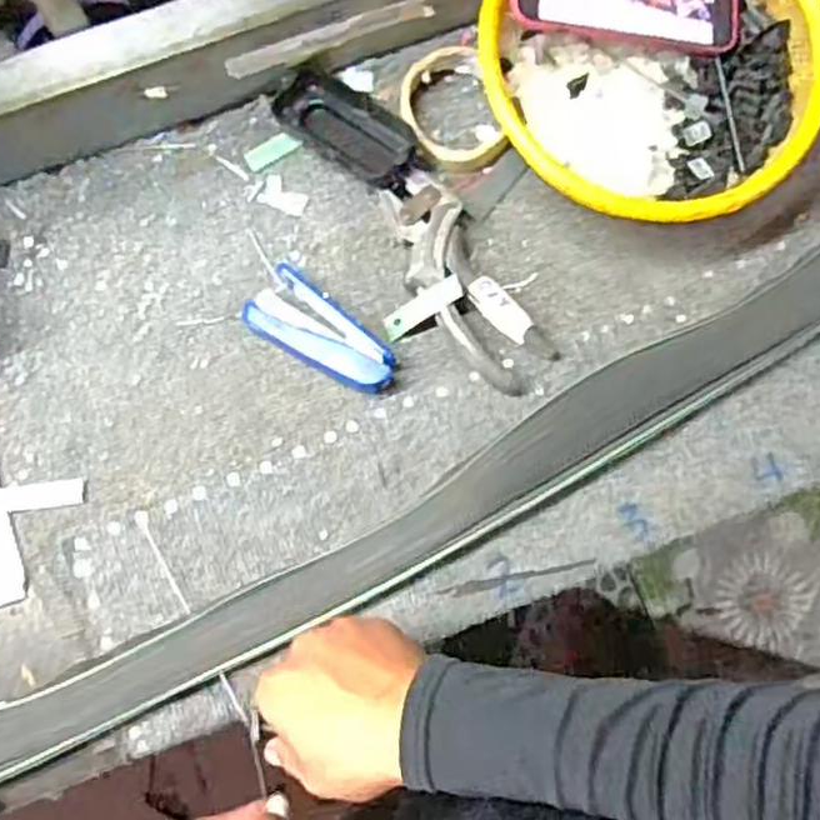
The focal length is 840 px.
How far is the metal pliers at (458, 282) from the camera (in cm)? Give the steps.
Opposite edges: (384, 191), (516, 396)
Actual size parallel to the image plane ≈ 17.3 cm
Size in pixels = √((516 - 384)² + (396 - 191)²) = 244 px
Depth = focal length × actual size / size in pixels = 840 × 17.3 / 244 = 59.6 cm
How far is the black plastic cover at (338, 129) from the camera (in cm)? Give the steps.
Opposite edges: (290, 82), (416, 168)
Actual size parallel to the image plane ≈ 11.2 cm
Size in pixels = √((416 - 290)² + (168 - 82)²) = 153 px
Depth = focal length × actual size / size in pixels = 840 × 11.2 / 153 = 61.5 cm
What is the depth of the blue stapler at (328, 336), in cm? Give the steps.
Opposite edges: (263, 291), (384, 390)
Actual size parallel to the image plane ≈ 11.0 cm
Size in pixels = √((384 - 263)² + (390 - 291)²) = 156 px
Depth = focal length × actual size / size in pixels = 840 × 11.0 / 156 = 59.2 cm
